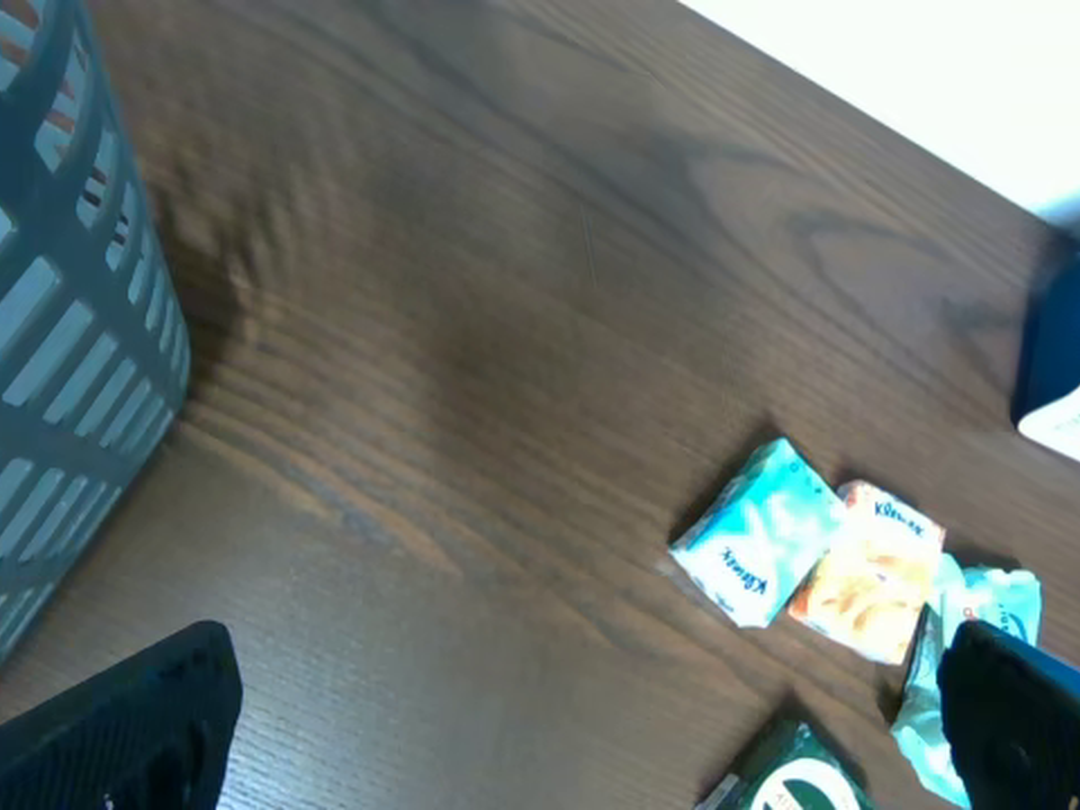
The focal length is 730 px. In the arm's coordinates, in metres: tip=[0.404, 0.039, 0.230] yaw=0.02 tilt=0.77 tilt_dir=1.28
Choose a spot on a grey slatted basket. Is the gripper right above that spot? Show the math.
Grey slatted basket: at (21, 318)
Spot straight below the gripper: (421, 622)
Error right in the picture ≈ -0.104 m
Error up in the picture ≈ 0.065 m
Picture right, in the arm's axes = (cos(yaw), sin(yaw)) = (cos(0.02), sin(0.02)) = (1.000, 0.020)
Picture up, in the arm's axes = (-sin(yaw), cos(yaw)) = (-0.020, 1.000)
Move = error right · picture right + error up · picture up = -0.104 · (1.000, 0.020) + 0.065 · (-0.020, 1.000) = (-0.105, 0.063) m
New position = tip + move = (0.404, 0.039) + (-0.105, 0.063) = (0.299, 0.102) m
Length of the move = √((-0.105)² + 0.063²) = 0.122 m
Lined up (within 0.02 m)? 0.122 ≥ 0.02, so no
